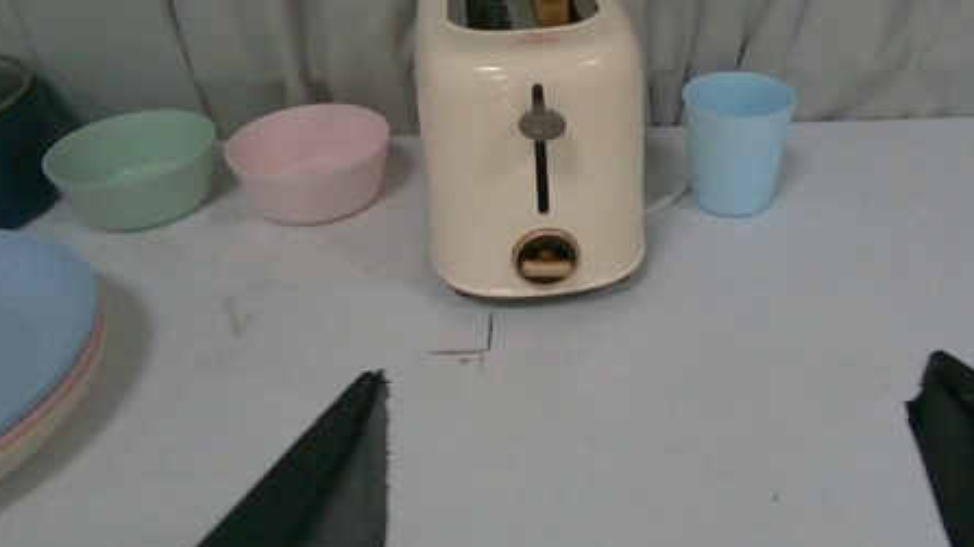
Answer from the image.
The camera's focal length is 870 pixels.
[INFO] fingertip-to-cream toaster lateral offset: 0.6 in left
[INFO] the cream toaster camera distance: 18.2 in
